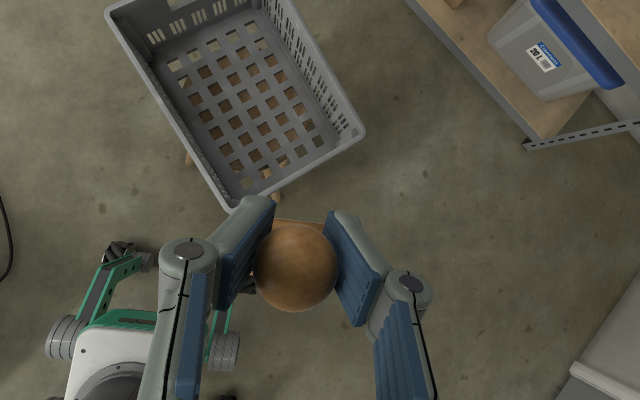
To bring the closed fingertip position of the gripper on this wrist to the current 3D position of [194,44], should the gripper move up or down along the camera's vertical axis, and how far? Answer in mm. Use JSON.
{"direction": "up", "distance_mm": 358}

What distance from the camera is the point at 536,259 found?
49.97 inches

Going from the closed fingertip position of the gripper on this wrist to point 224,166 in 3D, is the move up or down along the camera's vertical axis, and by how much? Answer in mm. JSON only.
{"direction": "up", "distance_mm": 90}

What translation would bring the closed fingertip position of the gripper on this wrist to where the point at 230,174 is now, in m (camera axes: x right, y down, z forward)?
(-0.191, -0.073, 0.576)

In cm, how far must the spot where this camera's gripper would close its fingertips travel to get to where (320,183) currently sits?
99.3

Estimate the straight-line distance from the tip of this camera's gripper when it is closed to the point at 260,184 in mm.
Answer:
603

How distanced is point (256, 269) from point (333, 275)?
2.7cm

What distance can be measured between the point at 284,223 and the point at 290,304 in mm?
60

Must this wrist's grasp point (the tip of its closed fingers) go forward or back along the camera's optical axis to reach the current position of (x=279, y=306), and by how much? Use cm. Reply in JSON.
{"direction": "back", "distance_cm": 1.9}

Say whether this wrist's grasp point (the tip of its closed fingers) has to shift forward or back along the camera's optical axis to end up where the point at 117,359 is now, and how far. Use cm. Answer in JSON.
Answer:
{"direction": "forward", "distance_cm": 50.4}

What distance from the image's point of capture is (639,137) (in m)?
1.350

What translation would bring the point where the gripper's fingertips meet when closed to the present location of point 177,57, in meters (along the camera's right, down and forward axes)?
(-0.302, -0.326, 0.560)

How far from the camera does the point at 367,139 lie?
1.150m

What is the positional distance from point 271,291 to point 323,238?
0.083 feet

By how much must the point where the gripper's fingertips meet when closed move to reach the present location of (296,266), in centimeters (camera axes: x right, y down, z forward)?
(0.1, 0.6, -2.4)

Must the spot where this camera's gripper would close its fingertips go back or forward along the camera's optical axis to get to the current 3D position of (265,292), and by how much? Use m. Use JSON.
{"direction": "back", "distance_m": 0.020}

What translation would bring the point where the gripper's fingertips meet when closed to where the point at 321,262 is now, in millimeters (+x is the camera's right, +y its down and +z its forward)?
(9, 5, -19)

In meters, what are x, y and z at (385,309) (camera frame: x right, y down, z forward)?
(0.020, 0.034, 0.097)

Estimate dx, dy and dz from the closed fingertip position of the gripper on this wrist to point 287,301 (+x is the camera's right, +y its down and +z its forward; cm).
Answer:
(-0.2, 1.8, -2.1)

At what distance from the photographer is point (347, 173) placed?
1.134 metres
